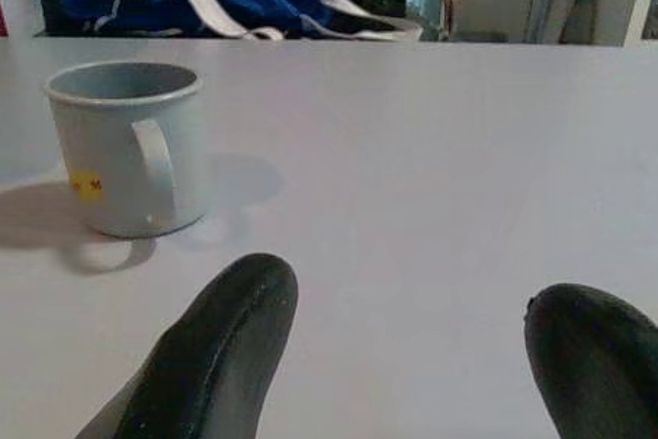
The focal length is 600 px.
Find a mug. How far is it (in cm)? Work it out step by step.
Pixel: (127, 115)
Edge pixels: (63, 153), (202, 143)
Size in the image = √((202 − 63)² + (153 − 143)²) = 139 px
Physical size ≈ 7.0 cm
Distance from the camera = focal length × physical size ÷ size in the image = 600 × 7.0 ÷ 139 = 30.2 cm
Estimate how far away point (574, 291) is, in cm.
9.1
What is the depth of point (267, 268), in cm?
9.5
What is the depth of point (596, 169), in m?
0.443
